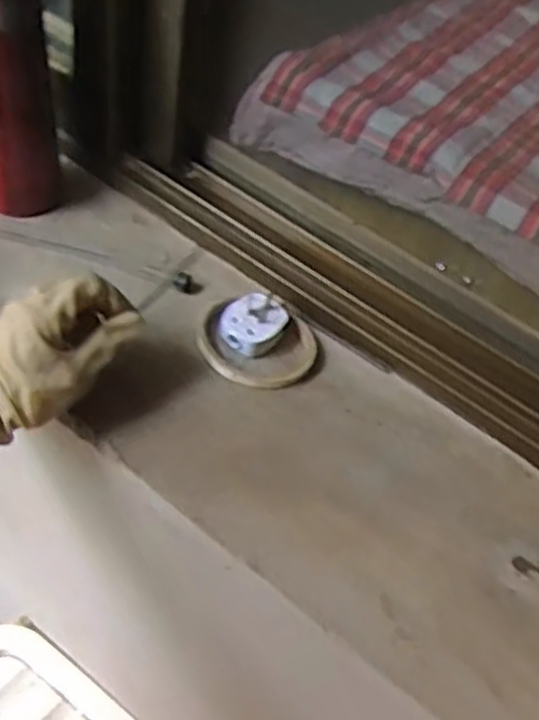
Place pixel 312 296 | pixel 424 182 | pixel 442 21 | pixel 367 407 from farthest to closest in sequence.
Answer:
pixel 442 21 → pixel 424 182 → pixel 312 296 → pixel 367 407

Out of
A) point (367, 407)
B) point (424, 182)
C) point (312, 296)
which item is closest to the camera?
point (367, 407)

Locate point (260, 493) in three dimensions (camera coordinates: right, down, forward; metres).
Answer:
(-0.006, 0.092, 0.540)

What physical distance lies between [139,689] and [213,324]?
1.620 ft

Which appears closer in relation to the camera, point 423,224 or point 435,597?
point 435,597

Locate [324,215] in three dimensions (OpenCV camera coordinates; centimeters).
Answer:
(4.4, -11.8, 67.3)

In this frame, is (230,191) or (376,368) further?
(230,191)

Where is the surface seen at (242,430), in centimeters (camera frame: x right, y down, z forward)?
(-1.9, 5.1, 56.2)

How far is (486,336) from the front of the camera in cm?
63.3

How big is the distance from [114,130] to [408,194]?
3.510 feet

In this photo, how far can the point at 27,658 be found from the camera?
0.99 metres

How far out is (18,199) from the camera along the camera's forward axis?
70.1 centimetres

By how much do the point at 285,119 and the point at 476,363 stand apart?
119.9 centimetres

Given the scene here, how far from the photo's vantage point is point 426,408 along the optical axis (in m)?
0.60

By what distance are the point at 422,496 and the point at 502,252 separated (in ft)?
3.63

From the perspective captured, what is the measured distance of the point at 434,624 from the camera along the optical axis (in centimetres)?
49.9

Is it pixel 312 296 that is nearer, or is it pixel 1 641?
pixel 312 296

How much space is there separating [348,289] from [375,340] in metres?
0.05

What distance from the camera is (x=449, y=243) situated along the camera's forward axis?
65.80 inches

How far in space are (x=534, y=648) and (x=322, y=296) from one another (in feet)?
1.02

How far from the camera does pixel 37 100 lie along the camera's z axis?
24.24 inches

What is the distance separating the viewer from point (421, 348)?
64.5 cm

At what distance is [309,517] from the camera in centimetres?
53.4
